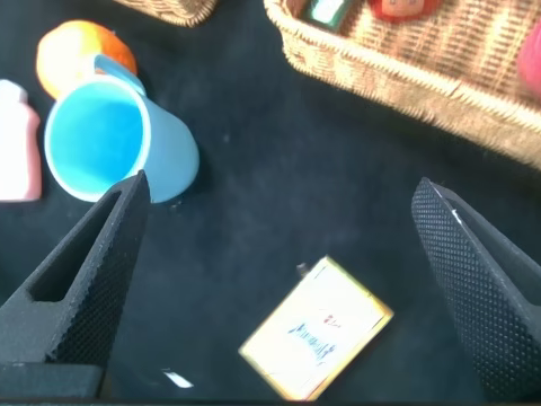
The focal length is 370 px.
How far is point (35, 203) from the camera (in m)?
0.36
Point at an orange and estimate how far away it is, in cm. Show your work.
Position in the image: (79, 38)
Opposite edges: (36, 68), (121, 40)
Apparent size = sqrt((121 - 36)^2 + (68 - 40)^2) = 89 px
True size: about 7.0 cm
Depth = focal length * true size / apparent size = 370 * 7.0 / 89 = 29.1 cm
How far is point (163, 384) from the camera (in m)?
0.31
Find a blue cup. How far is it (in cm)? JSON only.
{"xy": [114, 135], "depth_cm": 28.4}
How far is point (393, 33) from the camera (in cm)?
27.2
